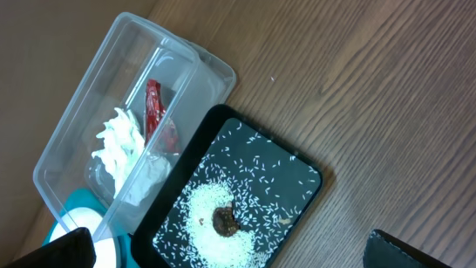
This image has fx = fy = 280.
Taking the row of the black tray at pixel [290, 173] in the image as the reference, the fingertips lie below it.
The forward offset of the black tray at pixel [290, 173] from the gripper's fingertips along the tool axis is 25.5 centimeters.
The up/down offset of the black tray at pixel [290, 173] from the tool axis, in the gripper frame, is 12.6 centimeters down.
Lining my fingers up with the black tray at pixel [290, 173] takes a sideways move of 8.2 centimeters to the right.
